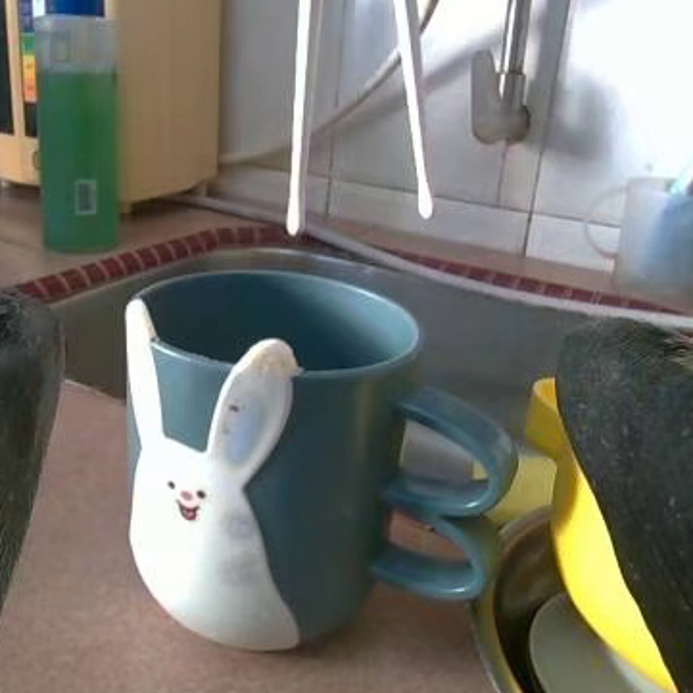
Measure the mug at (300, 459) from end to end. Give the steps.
True span ≈ 9.9 cm
Edge pixels: (132, 463), (515, 456)
Span in the image = √((515 - 132)² + (463 - 456)²) = 383 px
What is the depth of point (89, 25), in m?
0.543
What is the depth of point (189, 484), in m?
0.195
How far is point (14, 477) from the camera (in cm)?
8.1
